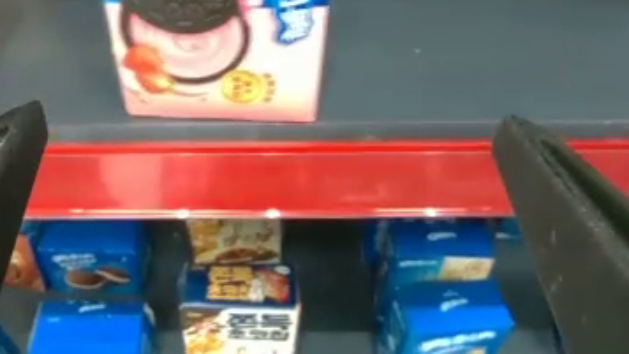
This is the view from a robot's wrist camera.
The point at [219, 64] is at a depth of 26.4cm.
From the look of it, the point at [504, 7] is 37.0cm from the camera.
Of the pair the point at [525, 134] and the point at [492, 113], the one farther out is the point at [492, 113].
